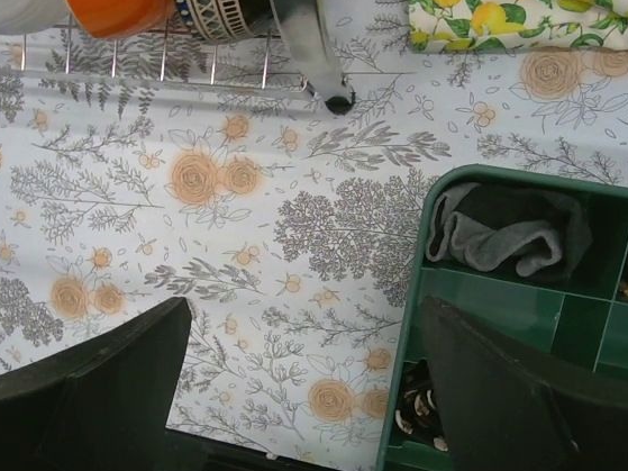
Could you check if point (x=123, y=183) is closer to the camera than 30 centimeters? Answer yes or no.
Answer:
no
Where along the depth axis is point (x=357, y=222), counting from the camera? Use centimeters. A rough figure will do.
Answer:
35 centimeters
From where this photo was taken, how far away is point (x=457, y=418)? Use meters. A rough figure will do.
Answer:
0.11 meters
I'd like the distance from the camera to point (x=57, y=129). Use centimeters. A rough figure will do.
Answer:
39 centimeters
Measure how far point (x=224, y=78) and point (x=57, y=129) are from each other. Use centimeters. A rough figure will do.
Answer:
16 centimeters
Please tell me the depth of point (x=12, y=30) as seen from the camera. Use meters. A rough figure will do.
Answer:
0.28 meters
